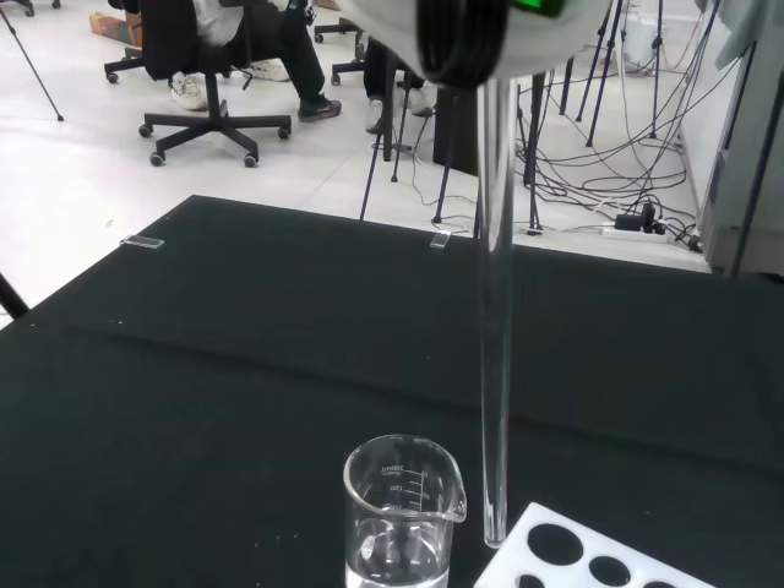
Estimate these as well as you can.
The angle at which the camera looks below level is 30°.
